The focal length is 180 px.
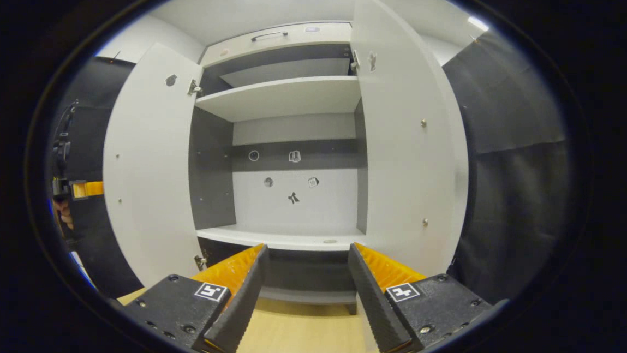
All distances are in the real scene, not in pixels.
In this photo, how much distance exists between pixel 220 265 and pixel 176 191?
1.274 feet

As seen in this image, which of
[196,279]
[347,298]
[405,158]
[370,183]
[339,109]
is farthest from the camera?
[339,109]

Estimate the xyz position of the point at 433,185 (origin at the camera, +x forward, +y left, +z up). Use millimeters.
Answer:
(119, -98, -8)

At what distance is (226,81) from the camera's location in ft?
1.683

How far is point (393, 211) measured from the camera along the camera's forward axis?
8.32 inches

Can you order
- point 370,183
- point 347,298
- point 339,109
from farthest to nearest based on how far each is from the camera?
point 339,109
point 347,298
point 370,183

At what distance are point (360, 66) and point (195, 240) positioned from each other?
66.8cm

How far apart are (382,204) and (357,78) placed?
0.331 meters

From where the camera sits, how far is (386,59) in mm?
166

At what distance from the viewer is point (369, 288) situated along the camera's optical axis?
82 millimetres

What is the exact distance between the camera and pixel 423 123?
0.125m

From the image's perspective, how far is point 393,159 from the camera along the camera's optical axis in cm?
21.0

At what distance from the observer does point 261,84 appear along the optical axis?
0.367m

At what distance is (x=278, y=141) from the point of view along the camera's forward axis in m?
0.628

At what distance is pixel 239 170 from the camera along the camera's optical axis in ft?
2.124

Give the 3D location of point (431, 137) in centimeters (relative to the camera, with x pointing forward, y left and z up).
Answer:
(11.7, -9.7, 3.6)

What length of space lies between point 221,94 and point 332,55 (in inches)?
13.73

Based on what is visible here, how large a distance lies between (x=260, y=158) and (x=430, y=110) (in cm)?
60.9

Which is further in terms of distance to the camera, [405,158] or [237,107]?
[237,107]

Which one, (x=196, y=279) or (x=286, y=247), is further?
(x=286, y=247)

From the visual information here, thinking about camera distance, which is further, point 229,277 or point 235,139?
point 235,139

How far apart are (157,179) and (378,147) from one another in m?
0.479

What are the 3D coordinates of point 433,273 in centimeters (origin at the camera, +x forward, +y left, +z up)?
(9.6, -9.9, -8.8)
